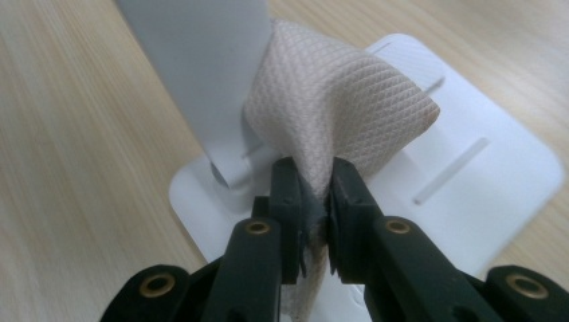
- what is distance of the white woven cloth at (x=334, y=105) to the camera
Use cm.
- 8.9 centimetres from the camera.
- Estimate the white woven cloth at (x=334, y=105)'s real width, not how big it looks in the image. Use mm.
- Best guess: 42 millimetres.
